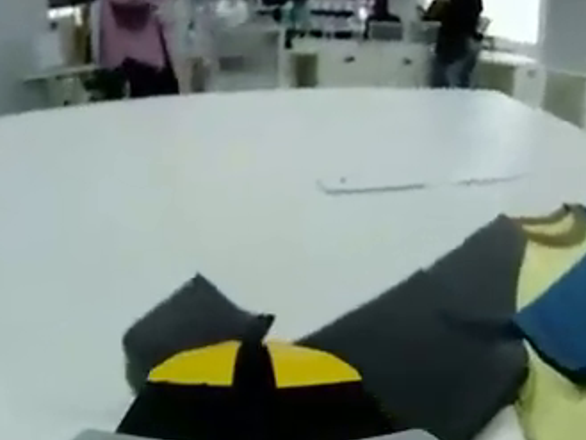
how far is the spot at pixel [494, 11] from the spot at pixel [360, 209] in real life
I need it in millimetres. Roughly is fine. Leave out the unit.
5676
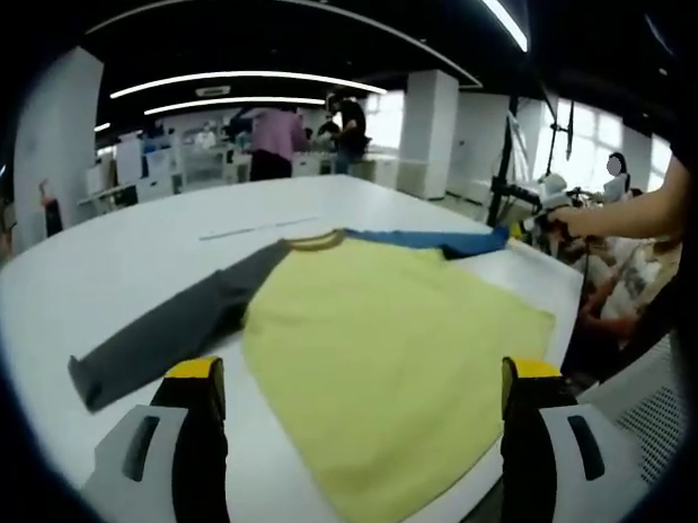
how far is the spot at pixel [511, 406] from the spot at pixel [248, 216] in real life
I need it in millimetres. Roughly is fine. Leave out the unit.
619
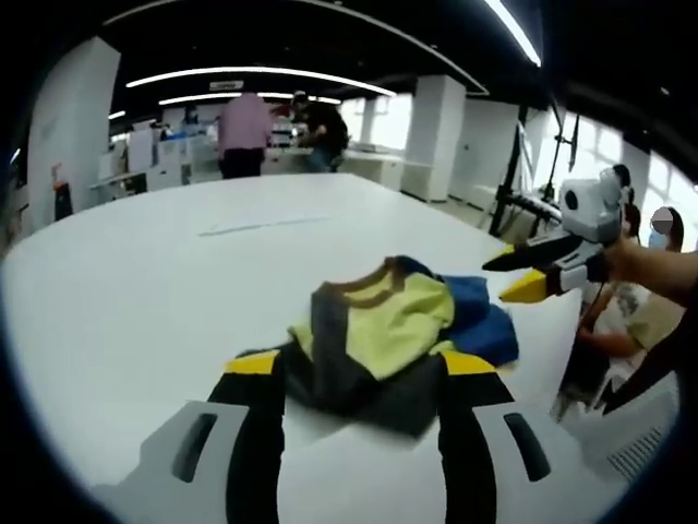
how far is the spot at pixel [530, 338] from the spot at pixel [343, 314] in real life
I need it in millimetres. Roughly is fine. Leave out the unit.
273
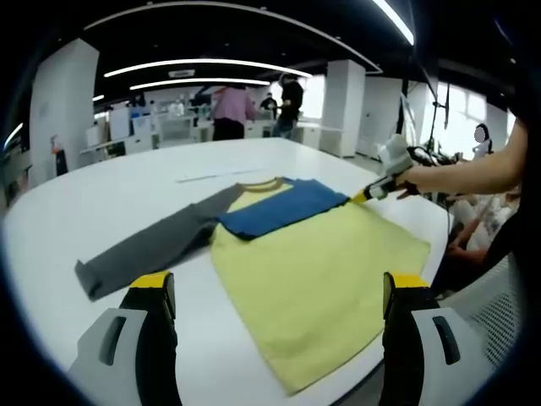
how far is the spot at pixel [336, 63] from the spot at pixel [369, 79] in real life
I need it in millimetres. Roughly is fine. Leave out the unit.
1090
